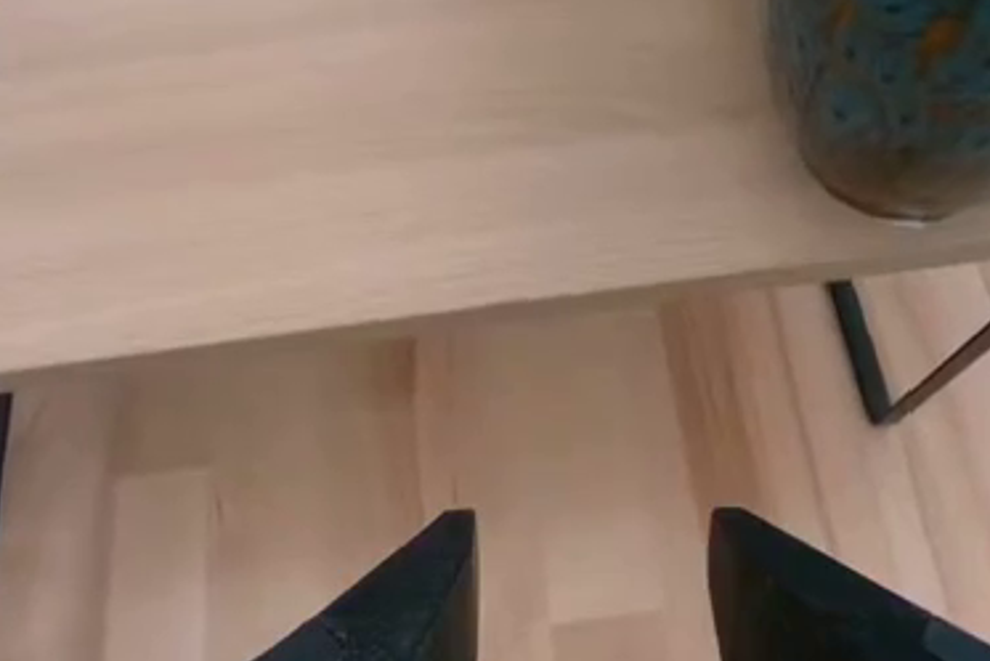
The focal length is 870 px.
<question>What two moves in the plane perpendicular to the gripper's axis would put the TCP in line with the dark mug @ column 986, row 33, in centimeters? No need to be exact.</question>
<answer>Move 7 centimeters to the right and 6 centimeters up.</answer>
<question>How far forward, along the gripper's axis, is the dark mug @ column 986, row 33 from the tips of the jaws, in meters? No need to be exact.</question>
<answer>Roughly 0.07 meters ahead of the tips.</answer>
